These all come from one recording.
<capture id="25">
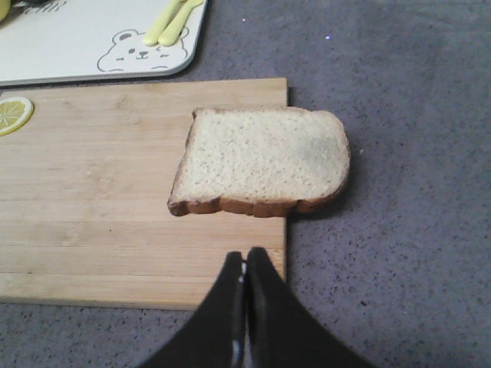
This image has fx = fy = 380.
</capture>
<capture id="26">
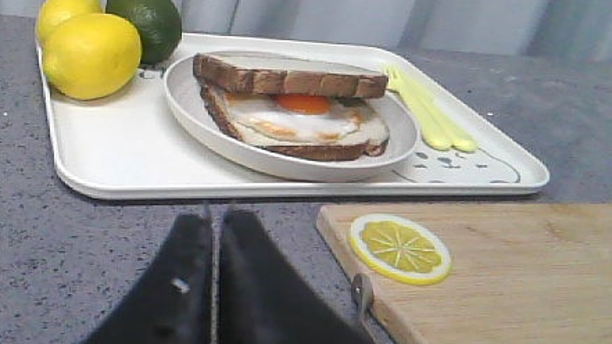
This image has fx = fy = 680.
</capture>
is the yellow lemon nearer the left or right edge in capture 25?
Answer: Left
